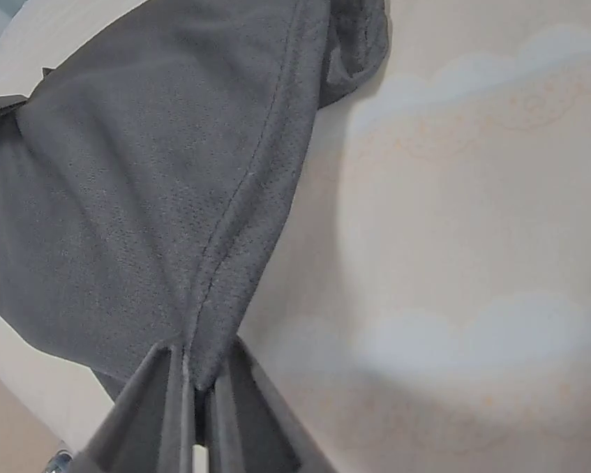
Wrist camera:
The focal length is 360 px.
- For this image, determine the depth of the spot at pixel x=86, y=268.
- I'd say 13.1 cm.
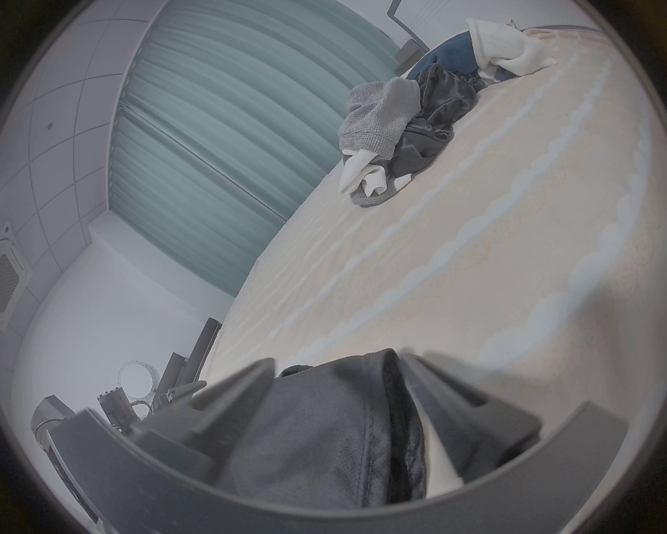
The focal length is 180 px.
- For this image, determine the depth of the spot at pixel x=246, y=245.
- I'd say 188.4 cm.
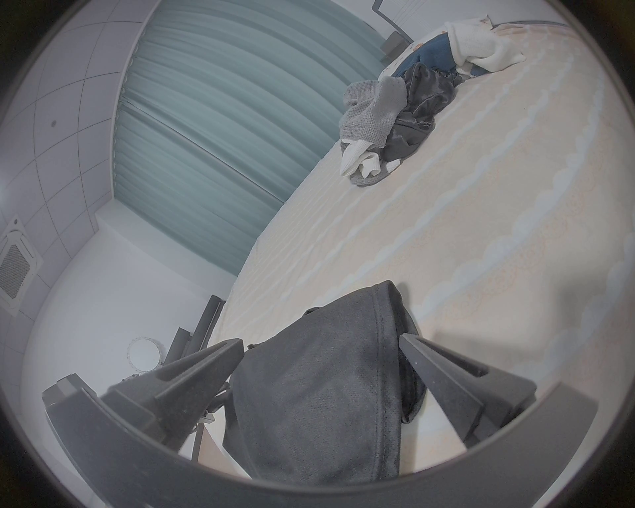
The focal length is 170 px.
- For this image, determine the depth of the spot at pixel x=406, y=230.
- I'd say 17.0 cm.
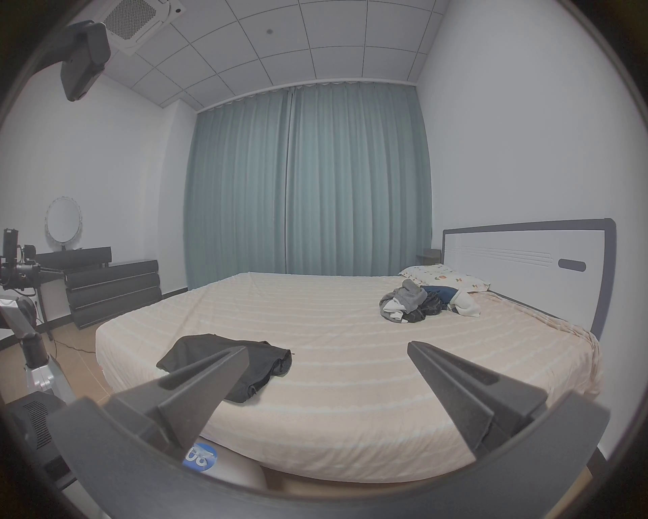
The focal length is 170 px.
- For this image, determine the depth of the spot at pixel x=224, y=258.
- I'd say 210.8 cm.
